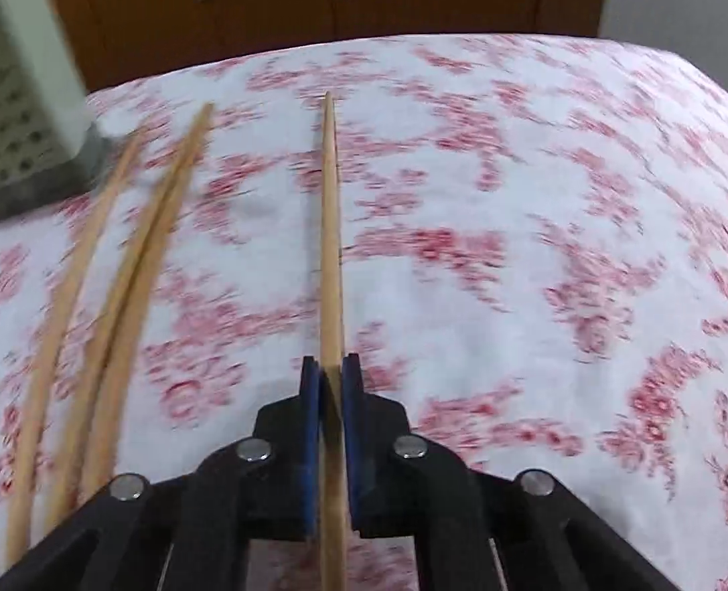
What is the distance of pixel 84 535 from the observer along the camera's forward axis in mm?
51

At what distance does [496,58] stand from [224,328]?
291mm

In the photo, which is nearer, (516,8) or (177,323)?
(177,323)

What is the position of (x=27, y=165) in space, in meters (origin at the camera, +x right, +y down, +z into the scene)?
(-0.190, -0.071, 0.167)

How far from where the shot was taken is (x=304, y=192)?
18.5cm

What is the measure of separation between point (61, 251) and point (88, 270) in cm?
2.9

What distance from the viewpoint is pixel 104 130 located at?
23.2cm

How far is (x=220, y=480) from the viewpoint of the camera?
0.229 feet

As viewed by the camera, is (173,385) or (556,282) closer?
(173,385)

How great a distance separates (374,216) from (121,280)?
0.373 feet

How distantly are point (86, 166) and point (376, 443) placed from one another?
0.220 meters

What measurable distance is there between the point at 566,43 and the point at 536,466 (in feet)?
1.288

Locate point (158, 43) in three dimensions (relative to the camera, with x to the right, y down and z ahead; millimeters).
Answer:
(-643, -800, 1008)

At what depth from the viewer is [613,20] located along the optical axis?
118.9 cm

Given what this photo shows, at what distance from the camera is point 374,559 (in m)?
0.100

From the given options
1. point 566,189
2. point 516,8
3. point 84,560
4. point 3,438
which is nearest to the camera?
point 84,560

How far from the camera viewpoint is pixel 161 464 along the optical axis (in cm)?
11.4

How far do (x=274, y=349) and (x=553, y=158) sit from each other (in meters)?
0.174

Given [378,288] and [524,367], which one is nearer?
[524,367]

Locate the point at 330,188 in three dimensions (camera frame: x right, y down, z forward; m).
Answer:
(-0.015, -0.048, 0.181)

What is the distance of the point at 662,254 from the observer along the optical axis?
6.27 inches

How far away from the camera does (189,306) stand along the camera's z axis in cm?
14.9

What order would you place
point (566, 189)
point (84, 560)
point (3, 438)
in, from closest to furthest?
point (84, 560) → point (3, 438) → point (566, 189)
